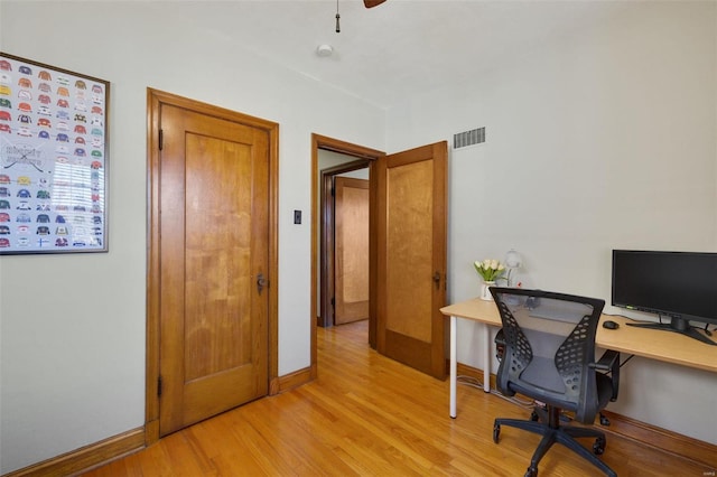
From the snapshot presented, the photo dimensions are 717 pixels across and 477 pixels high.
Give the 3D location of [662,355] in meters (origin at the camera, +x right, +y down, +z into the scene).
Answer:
(1.47, 0.57, 1.49)

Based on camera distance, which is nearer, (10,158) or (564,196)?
(10,158)

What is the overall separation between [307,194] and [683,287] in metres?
2.62

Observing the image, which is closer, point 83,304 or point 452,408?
point 83,304

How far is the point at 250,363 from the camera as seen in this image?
245 centimetres

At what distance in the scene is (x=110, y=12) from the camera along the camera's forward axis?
5.98ft

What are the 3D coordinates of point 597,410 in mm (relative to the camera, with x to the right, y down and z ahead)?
(1185, 852, 1527)

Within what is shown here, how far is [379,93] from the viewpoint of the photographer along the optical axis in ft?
10.5

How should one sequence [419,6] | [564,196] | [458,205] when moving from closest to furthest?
1. [419,6]
2. [564,196]
3. [458,205]

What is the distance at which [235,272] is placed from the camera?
2.37 m

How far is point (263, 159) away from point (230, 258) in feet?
2.74

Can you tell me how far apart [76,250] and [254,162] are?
4.08 ft

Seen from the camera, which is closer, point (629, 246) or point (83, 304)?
point (83, 304)

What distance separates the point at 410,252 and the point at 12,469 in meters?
2.94

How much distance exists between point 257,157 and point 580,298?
2.33 m

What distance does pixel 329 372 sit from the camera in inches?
118

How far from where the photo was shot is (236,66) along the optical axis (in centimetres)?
236

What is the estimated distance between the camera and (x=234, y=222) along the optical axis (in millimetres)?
2352

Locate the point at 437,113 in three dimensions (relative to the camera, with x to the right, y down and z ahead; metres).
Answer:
(0.80, -1.26, 3.12)

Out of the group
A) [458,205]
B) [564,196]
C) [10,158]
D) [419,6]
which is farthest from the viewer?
[458,205]

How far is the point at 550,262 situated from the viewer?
7.85 feet

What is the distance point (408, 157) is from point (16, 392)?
10.4 ft

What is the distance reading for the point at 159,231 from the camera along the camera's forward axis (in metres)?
2.00
